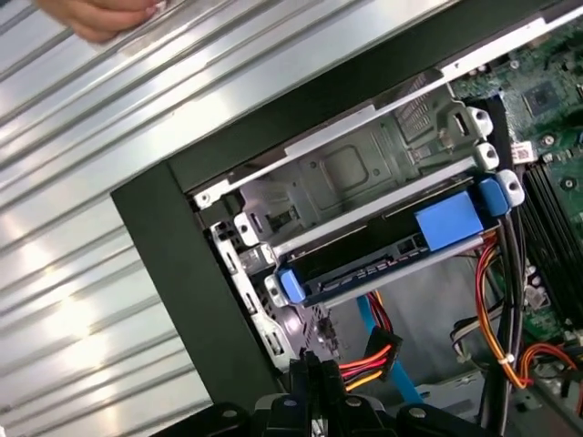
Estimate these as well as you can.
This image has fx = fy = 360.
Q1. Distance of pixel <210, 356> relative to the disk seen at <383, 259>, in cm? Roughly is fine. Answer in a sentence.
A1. My estimate is 10 centimeters.

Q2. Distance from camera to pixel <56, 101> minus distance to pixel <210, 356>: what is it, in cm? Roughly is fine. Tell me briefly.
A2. 19 centimeters.

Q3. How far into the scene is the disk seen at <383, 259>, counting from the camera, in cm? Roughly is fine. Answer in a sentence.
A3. Its depth is about 18 centimeters.

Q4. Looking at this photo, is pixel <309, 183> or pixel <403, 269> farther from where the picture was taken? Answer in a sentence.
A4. That would be pixel <309, 183>.

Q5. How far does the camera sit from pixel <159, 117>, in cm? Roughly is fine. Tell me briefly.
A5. Close to 35 centimeters.

